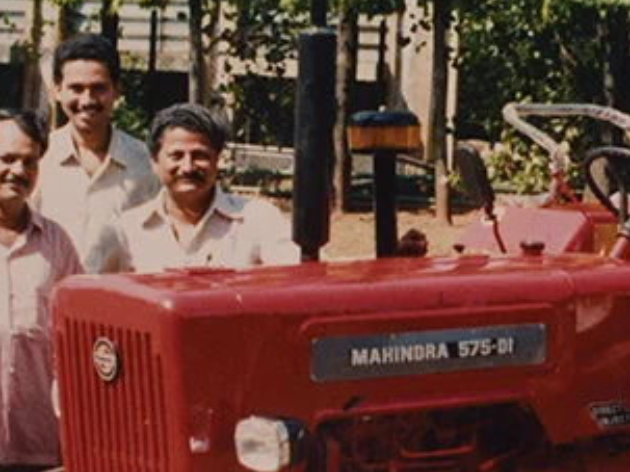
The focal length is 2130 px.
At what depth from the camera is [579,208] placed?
21.6 feet

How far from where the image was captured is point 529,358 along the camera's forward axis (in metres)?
5.18

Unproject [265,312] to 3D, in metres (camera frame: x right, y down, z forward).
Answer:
(-0.11, 0.17, 4.78)

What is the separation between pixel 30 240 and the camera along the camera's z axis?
5919mm

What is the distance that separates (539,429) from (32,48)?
2157 centimetres

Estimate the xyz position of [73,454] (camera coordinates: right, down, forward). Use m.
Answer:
(-0.57, 0.52, 5.11)

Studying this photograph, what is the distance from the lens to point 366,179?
21.5m

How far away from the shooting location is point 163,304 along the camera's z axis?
469 cm

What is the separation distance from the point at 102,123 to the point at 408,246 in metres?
0.96

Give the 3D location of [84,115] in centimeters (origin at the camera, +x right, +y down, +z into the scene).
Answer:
(-65, -34, 619)

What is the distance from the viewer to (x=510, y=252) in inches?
247

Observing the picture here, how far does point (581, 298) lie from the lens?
5.26 m

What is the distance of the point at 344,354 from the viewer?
4883 millimetres

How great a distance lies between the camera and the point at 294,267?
5288 millimetres

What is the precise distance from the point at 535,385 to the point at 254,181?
2106cm

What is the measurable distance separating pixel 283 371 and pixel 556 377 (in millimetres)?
786

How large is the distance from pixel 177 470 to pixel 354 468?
473 mm
